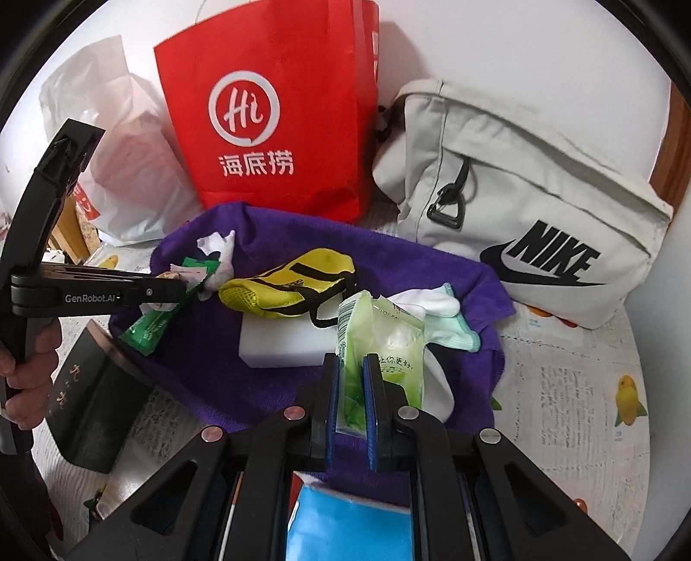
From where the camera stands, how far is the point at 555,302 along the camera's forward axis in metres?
0.211

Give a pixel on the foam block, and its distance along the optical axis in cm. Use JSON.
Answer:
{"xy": [285, 341], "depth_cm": 18.4}

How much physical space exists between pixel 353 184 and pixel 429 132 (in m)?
0.097

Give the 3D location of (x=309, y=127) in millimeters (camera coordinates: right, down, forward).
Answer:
(-38, -155, 211)

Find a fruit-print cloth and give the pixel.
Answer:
(583, 389)

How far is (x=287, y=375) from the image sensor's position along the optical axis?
197mm

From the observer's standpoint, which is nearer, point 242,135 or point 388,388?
point 388,388

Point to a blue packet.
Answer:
[350, 531]

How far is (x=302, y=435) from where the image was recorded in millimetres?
69

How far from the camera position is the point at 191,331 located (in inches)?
8.59

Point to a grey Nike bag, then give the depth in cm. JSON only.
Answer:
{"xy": [518, 194], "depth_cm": 17.2}

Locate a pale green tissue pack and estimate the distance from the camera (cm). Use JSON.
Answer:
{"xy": [380, 345], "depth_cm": 13.7}

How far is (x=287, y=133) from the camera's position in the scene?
0.714 feet

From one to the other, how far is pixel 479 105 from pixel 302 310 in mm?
205

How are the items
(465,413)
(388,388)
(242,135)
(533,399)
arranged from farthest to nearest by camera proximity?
1. (242,135)
2. (533,399)
3. (465,413)
4. (388,388)

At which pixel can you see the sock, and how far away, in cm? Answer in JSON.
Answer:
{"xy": [436, 307], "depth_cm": 18.7}

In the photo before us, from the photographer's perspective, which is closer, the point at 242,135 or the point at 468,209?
the point at 468,209

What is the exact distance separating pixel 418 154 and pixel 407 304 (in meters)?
0.135

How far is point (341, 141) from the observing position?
221 millimetres

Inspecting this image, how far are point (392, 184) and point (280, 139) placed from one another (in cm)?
12.1

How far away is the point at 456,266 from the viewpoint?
0.229 metres

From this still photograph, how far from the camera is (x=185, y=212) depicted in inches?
12.44

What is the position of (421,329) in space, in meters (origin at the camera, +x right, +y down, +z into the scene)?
(0.043, 0.022, 0.156)
